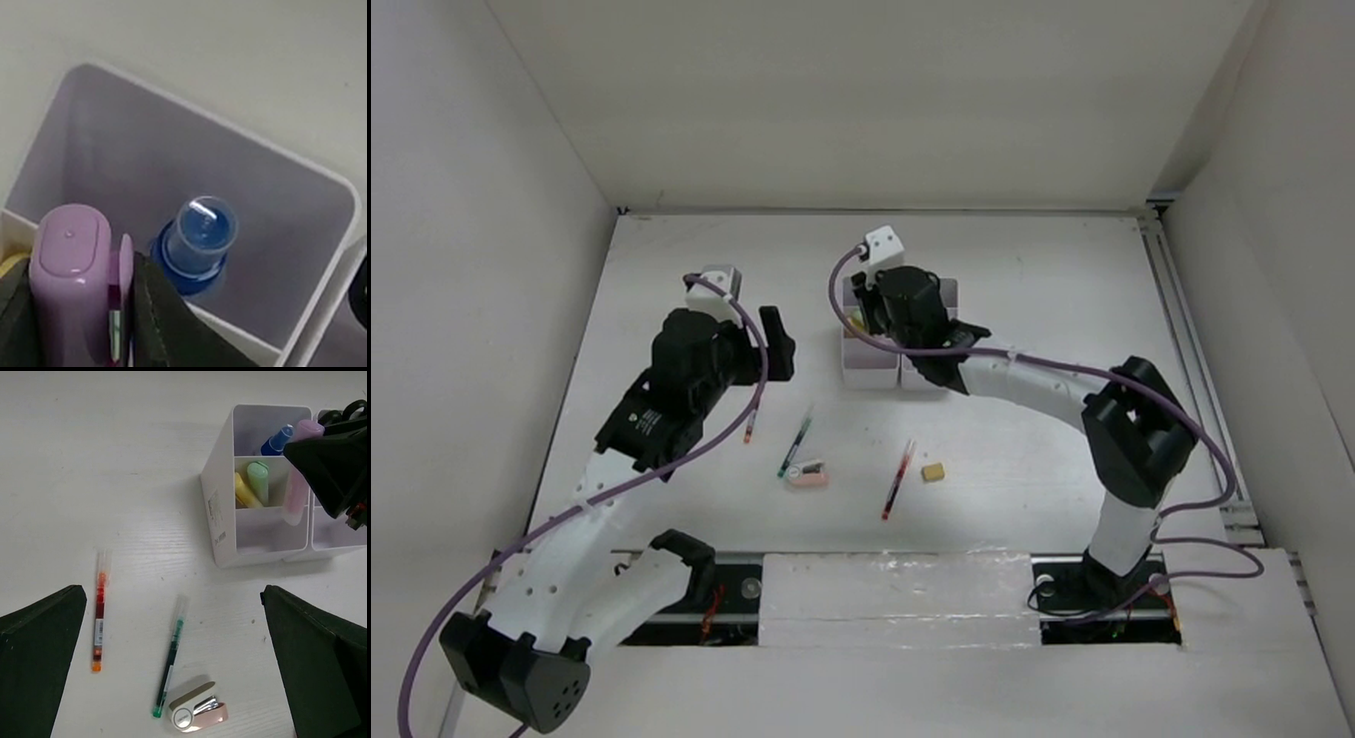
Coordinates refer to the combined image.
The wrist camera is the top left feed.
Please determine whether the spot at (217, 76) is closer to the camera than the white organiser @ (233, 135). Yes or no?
No
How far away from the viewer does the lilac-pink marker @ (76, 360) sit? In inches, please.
5.0 in
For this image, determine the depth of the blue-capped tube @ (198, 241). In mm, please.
186 mm
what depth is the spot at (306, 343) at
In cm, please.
19.4 cm
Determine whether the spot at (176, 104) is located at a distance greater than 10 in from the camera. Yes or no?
No
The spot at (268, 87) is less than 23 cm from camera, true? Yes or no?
No
